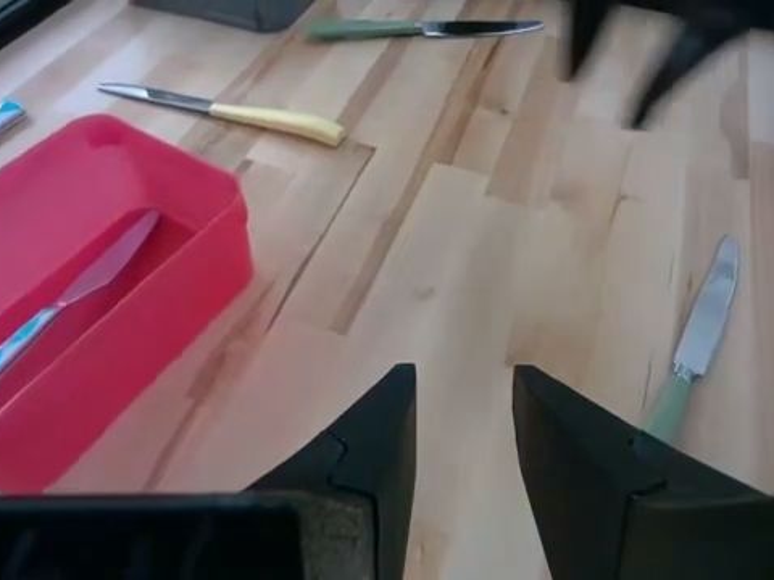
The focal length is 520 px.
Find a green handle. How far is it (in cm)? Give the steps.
Position in the image: (329, 29)
Edges: (306, 31), (421, 26)
Span in the image = sqrt((421 - 306)^2 + (31 - 26)^2) = 115 px
Real span: about 10.4 cm
Distance = focal length * real span / span in the image = 520 * 10.4 / 115 = 47.0 cm
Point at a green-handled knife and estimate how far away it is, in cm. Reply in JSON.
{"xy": [710, 313], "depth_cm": 30.7}
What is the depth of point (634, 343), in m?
0.296
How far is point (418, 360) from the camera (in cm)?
29.0
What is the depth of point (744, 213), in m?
0.355
